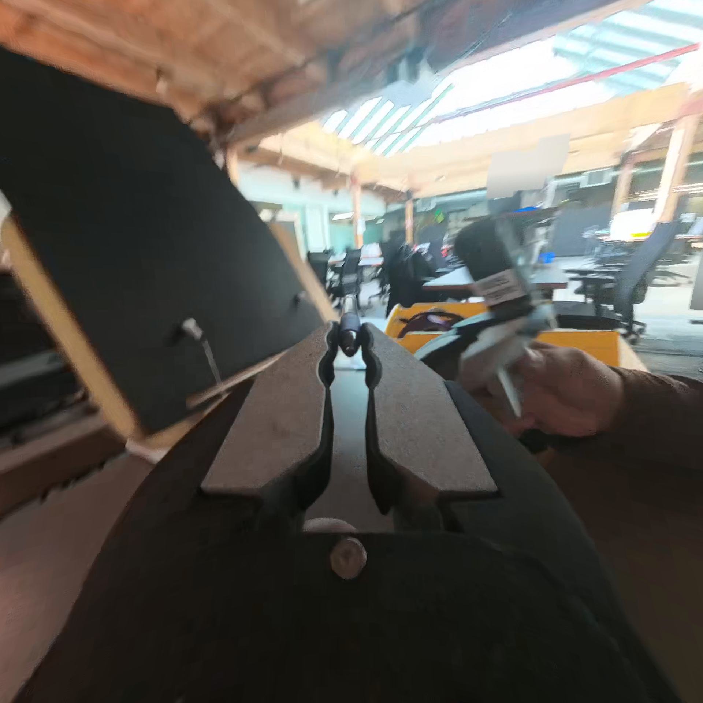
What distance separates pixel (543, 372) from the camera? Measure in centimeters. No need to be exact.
23 centimeters
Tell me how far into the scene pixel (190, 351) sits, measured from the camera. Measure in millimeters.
285 millimeters
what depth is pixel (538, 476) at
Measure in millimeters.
67 millimeters
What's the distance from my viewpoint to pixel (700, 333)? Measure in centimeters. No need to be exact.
267 centimeters
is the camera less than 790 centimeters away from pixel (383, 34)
Yep
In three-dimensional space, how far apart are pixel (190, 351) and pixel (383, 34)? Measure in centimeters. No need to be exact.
506 centimeters
